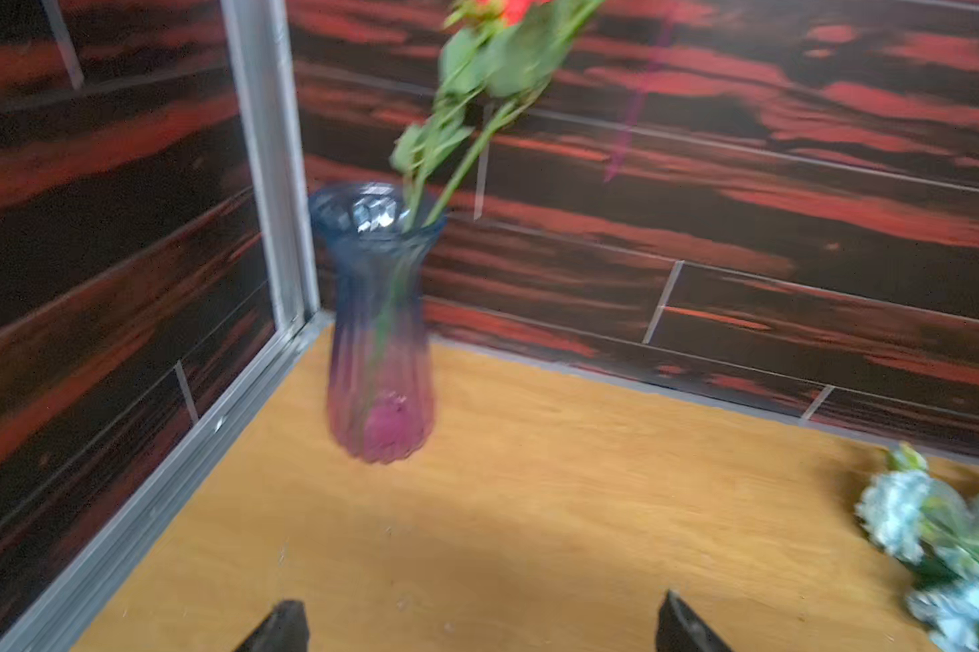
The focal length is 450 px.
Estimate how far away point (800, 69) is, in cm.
36.4
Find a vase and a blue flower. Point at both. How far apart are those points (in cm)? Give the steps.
Vase: pixel (385, 255), depth: about 31.7 cm
Blue flower: pixel (952, 606), depth: about 34.5 cm
Difference across the image: about 49.6 cm
Depth difference = 34.5 - 31.7 = 2.8 cm
Total distance = sqrt(difference across the image^2 + depth difference^2) = sqrt(49.6^2 + 2.8^2) = 49.7 cm
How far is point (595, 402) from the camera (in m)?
0.531
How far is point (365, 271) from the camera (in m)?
0.323
